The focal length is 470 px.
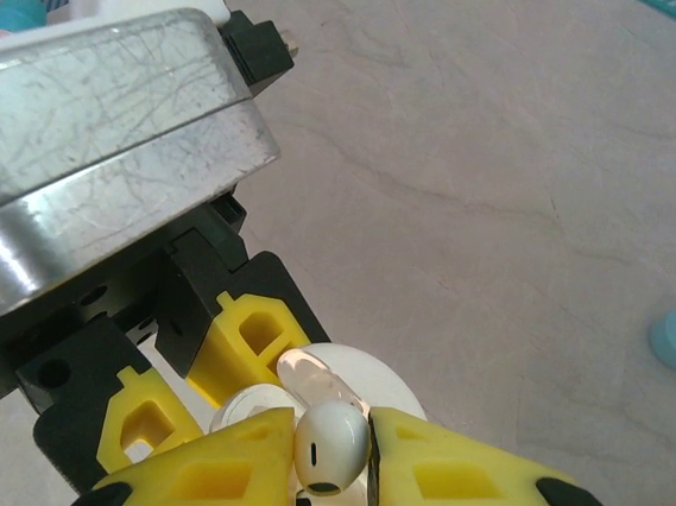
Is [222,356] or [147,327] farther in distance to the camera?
[147,327]

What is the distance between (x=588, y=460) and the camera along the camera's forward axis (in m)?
0.288

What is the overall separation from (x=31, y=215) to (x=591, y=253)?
1.237 ft

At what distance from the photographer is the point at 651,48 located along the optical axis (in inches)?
17.72

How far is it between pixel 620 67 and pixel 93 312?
49.9 centimetres

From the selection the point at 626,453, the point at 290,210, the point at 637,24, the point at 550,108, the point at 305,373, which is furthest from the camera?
the point at 637,24

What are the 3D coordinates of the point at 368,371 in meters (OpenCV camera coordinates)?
(0.007, 0.028, 0.109)

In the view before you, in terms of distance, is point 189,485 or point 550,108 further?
point 550,108

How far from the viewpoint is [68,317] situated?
100 mm

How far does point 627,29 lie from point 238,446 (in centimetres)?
55.2

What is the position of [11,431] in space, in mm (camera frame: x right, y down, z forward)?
(-219, 120, 303)

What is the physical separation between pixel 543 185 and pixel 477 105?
0.098 m

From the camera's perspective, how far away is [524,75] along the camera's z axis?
43.9 centimetres

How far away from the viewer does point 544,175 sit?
386 mm

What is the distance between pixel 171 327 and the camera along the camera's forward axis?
0.135 m

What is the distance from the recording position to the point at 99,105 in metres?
0.051

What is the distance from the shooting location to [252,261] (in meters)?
0.122

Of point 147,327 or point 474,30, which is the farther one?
point 474,30

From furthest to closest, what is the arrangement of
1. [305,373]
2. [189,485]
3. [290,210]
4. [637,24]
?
[637,24], [290,210], [305,373], [189,485]

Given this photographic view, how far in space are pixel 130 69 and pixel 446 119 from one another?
0.395 meters

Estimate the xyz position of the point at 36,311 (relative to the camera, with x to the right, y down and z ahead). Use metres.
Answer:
(-0.060, 0.012, 0.091)

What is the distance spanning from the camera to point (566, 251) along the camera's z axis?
0.354 meters

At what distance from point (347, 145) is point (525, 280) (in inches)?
7.21
